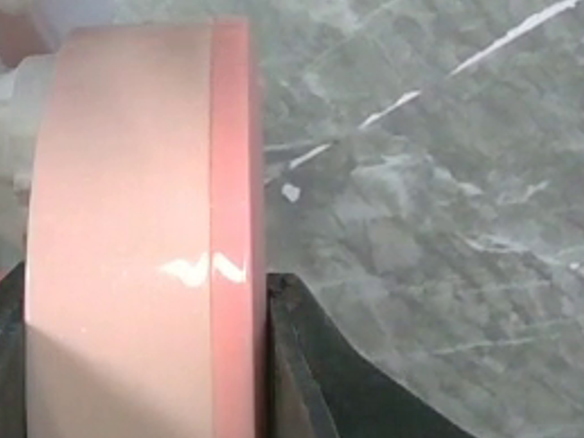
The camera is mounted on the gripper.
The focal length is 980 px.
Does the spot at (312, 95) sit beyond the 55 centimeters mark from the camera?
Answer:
No.
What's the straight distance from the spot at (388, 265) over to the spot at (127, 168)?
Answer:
I get 25.2 centimeters.
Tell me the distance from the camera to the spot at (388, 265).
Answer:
I'd estimate 36.6 centimeters.
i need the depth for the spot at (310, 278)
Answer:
Its depth is about 36.6 centimeters.
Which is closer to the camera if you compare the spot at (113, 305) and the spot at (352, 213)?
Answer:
That's the spot at (113, 305).
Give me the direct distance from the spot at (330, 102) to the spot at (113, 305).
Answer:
Close to 26.9 centimeters.
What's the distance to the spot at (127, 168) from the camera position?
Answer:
About 12.1 centimeters from the camera.
